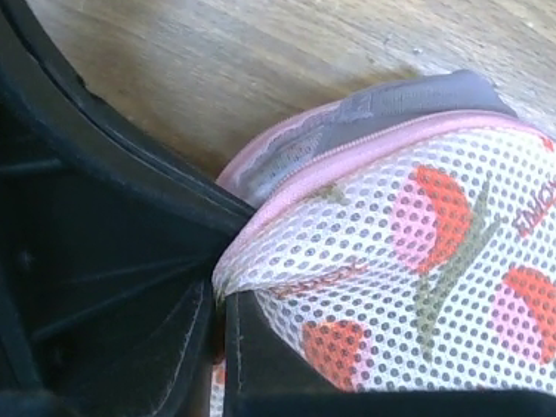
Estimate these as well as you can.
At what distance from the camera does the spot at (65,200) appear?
0.121 m
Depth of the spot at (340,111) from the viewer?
0.156 m
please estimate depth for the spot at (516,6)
0.208 m
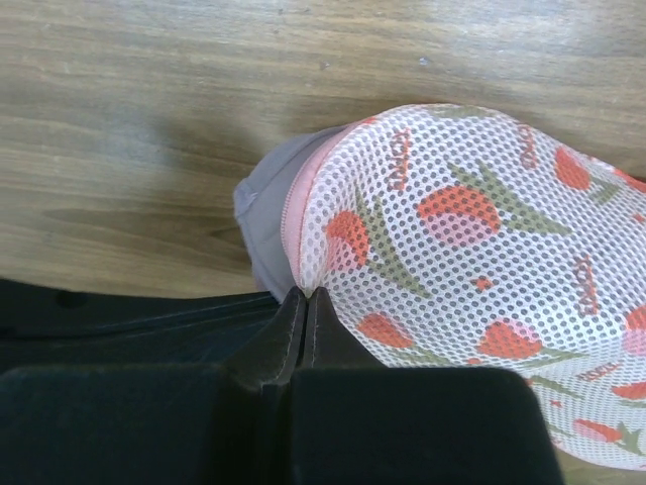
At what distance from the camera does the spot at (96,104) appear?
0.197 m
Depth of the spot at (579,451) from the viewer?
0.214 m
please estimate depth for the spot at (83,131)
0.204 m
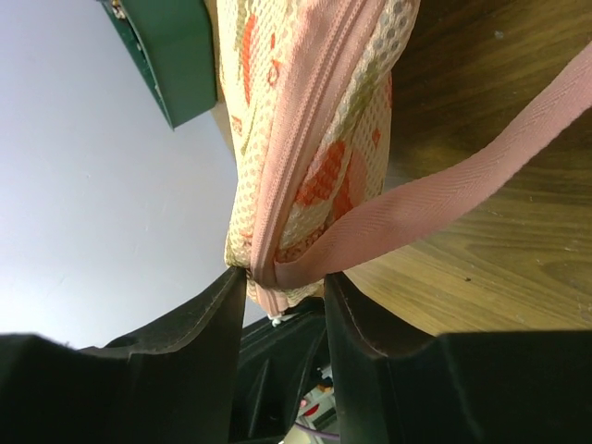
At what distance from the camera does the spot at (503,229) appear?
0.179 m
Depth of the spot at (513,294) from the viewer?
0.195 m
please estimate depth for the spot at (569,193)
0.139 m
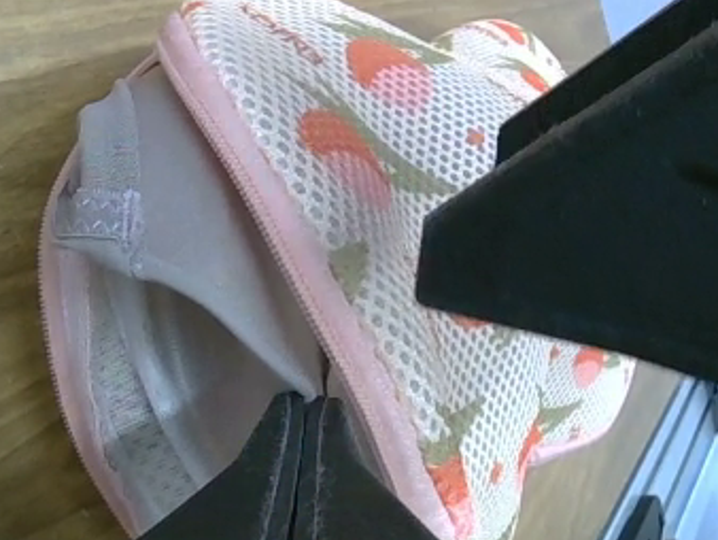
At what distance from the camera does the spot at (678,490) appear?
0.572 m
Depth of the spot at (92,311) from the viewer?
0.140 m
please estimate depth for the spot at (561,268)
0.099 m
